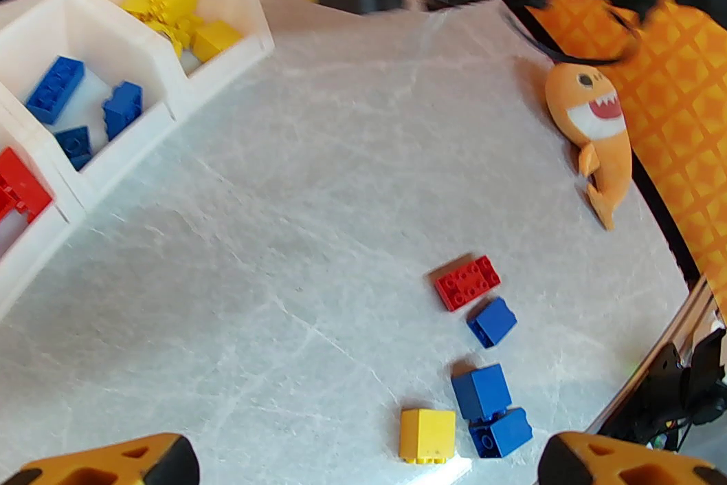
If this image were displayed mirrored, would the red lego at (477, 276) show up on the right or left half?

Left.

Treated as a south-up map, would the dark blue lego at (58, 83) lie to the north of the red lego at (477, 276)?

No.

Turn this photo 90° to the right: does the yellow brick at (428, 430) end up below or above the dark blue lego at (58, 83)?

Below.

The arm must reach the red lego at (477, 276), starting from the dark blue lego at (58, 83); which direction across the image is that, right or left?

Right.

Starting from the middle of the photo, should the arm slide right or left to avoid the blue brick at (483, 391)?

Left.

